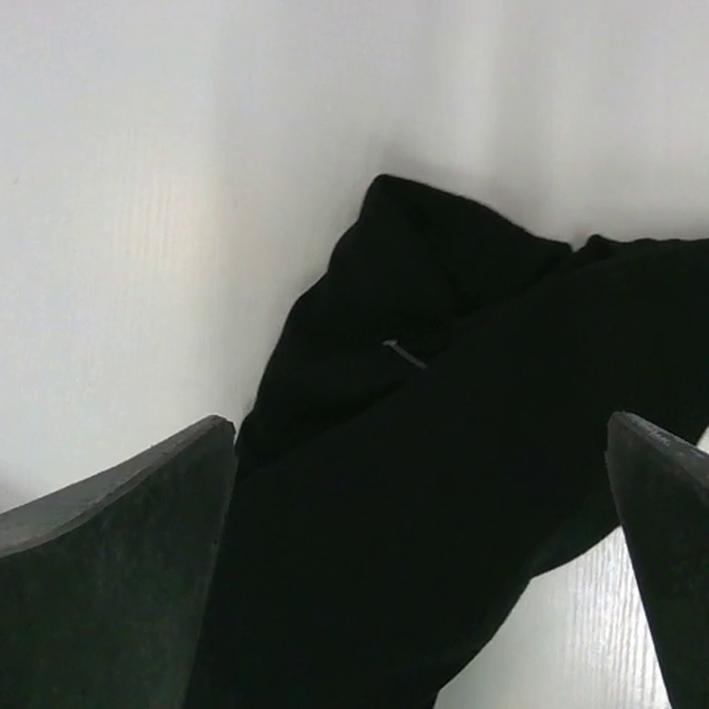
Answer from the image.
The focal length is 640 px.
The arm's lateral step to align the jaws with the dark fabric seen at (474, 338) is 1 in to the right.
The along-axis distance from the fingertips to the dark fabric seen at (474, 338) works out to 4 in.
